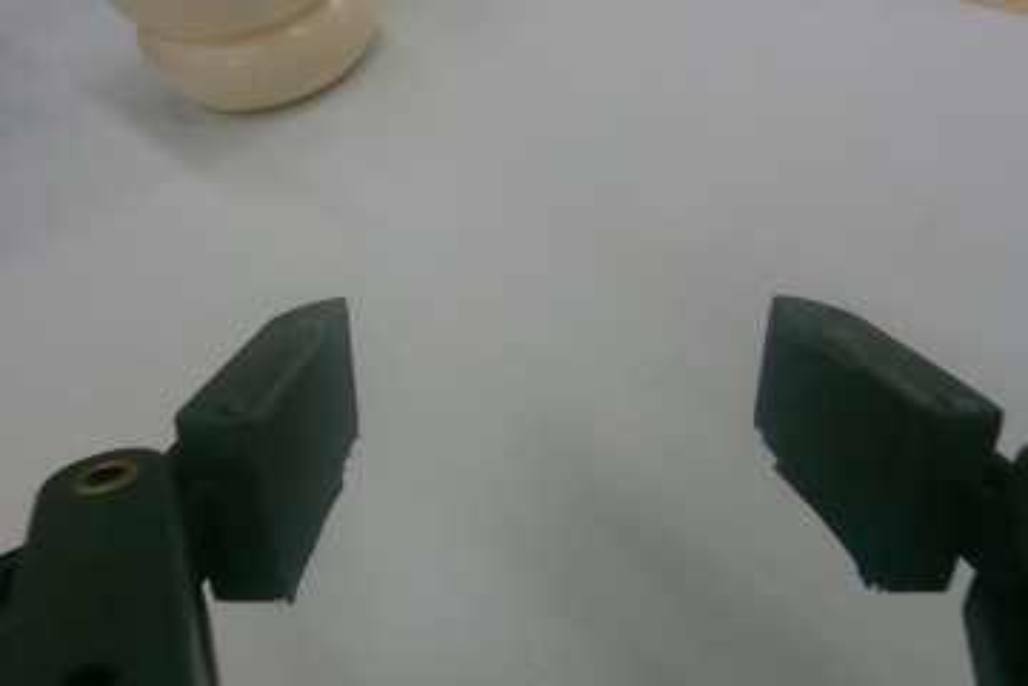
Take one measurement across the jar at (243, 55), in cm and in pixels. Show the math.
Physical size ~ 8.7 cm
Opposite edges: (144, 55), (361, 55)
Apparent size = 361 - 144 = 217 px
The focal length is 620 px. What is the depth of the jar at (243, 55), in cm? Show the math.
Distance = focal length * physical size / apparent size = 620 * 8.7 / 217 = 24.9 cm
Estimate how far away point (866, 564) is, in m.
0.08
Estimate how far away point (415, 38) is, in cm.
28.8
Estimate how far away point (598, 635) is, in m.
0.14
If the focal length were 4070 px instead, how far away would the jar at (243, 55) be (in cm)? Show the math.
Distance = focal length * physical size / apparent size = 4070 * 8.7 / 217 = 163.2 cm
